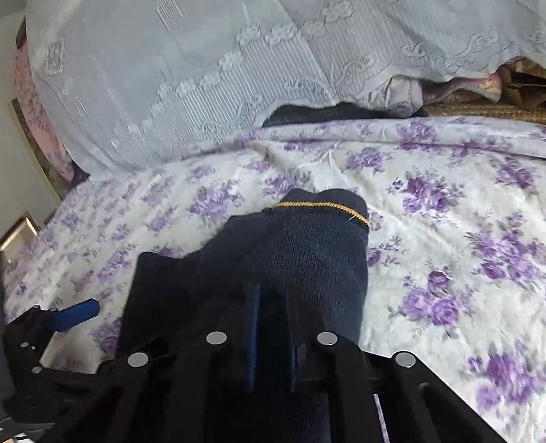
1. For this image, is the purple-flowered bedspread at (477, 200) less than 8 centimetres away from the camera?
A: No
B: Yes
A
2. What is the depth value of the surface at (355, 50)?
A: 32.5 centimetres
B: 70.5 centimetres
A
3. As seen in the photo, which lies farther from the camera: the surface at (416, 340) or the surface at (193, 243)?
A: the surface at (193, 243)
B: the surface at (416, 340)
A
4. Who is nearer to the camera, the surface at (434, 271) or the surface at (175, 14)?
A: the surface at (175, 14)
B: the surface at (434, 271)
B
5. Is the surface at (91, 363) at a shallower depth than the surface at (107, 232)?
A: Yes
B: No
A
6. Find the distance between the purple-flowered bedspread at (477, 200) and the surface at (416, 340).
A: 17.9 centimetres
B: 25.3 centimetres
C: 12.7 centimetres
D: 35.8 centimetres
C
